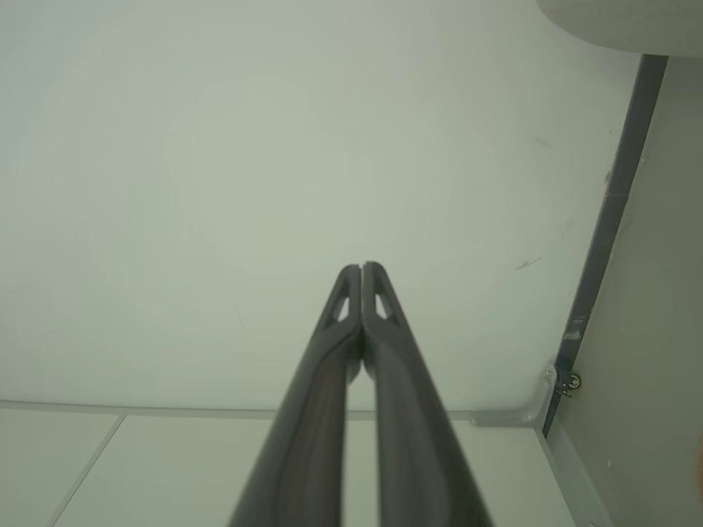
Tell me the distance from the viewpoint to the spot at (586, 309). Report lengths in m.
0.816
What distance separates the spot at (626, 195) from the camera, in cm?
70.3
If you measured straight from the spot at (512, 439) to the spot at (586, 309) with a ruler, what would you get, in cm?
41.2
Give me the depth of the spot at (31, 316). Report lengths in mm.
840
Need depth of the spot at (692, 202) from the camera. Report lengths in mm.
563
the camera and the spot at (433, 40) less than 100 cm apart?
yes
